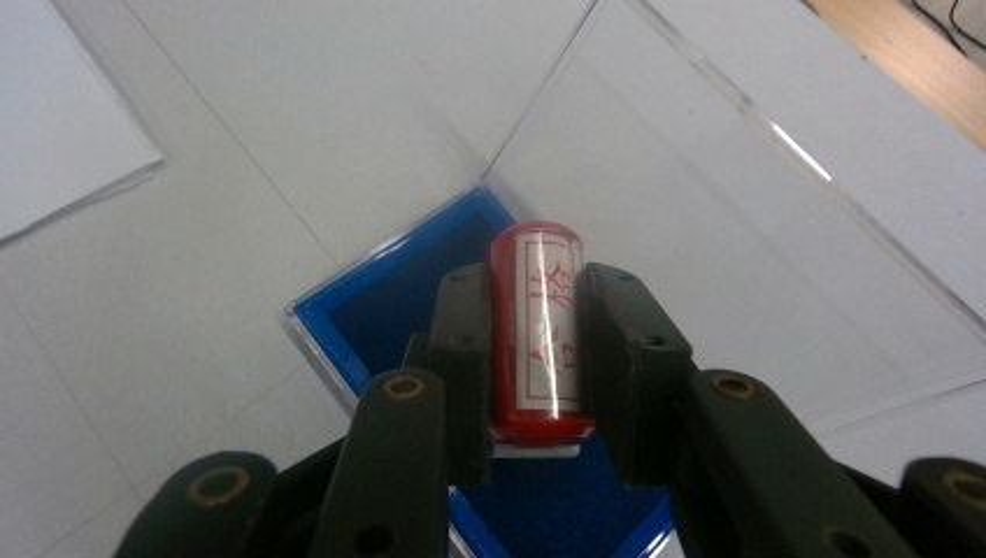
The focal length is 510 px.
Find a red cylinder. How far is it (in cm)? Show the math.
Pixel: (536, 249)
Opposite edges: (538, 221), (542, 447)
Span in pixels = sqrt((542 - 538)**2 + (447 - 221)**2) = 226 px
Actual span ~ 4.2 cm
Depth = focal length * actual span / span in pixels = 510 * 4.2 / 226 = 9.5 cm
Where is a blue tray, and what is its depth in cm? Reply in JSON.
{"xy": [552, 508], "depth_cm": 15.9}
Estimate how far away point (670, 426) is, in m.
0.07
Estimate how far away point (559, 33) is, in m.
0.25
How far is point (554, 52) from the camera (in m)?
0.24
